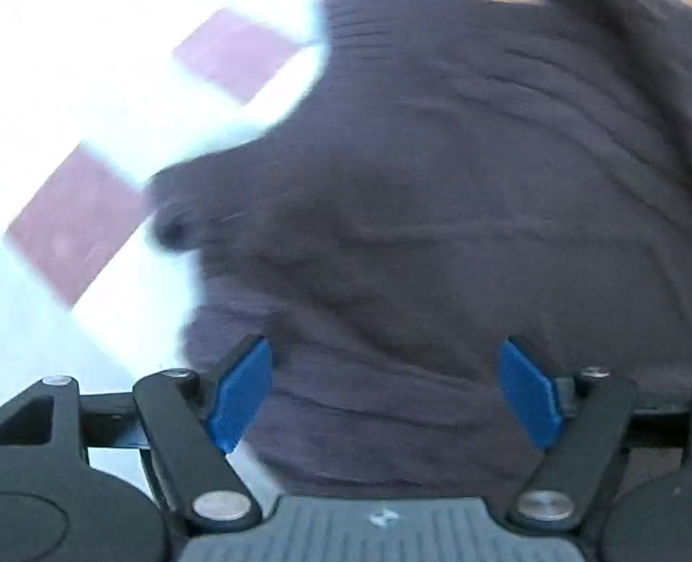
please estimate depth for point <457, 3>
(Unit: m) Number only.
0.274
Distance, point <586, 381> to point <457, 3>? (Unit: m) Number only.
0.245
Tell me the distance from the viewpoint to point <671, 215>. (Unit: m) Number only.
0.226
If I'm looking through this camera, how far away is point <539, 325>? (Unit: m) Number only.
0.215
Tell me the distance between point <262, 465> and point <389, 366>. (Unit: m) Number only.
0.064
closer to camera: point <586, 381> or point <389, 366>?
point <586, 381>
